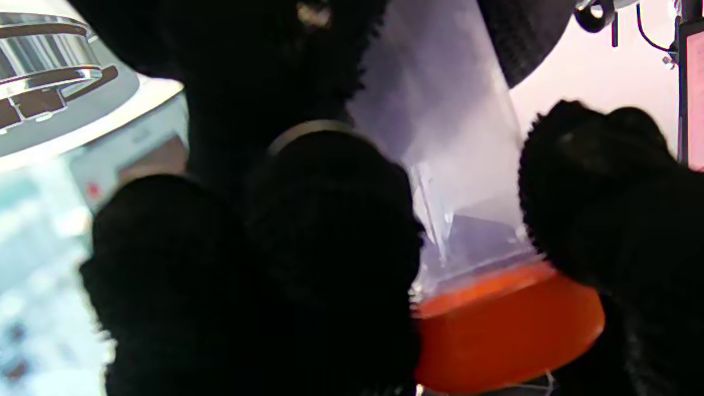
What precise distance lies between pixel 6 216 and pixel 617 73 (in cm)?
332.5

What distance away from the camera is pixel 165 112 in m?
0.977

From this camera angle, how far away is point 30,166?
737 millimetres

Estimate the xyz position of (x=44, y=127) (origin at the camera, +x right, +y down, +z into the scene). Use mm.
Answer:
(-371, -83, 765)

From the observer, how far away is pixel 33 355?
0.694m

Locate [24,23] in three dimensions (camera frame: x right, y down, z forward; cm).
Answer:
(-38.9, -20.8, 76.8)

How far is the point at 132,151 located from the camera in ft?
2.937

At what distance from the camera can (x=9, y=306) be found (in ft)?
2.227

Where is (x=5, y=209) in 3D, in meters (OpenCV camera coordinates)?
(-0.383, 0.016, 0.698)

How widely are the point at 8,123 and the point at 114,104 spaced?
0.174 metres

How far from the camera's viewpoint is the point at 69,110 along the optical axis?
80.4 cm

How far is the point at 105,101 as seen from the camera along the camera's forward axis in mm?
864

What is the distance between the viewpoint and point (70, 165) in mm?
790

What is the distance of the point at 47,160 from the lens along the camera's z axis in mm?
761

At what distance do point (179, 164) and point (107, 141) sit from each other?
0.144m
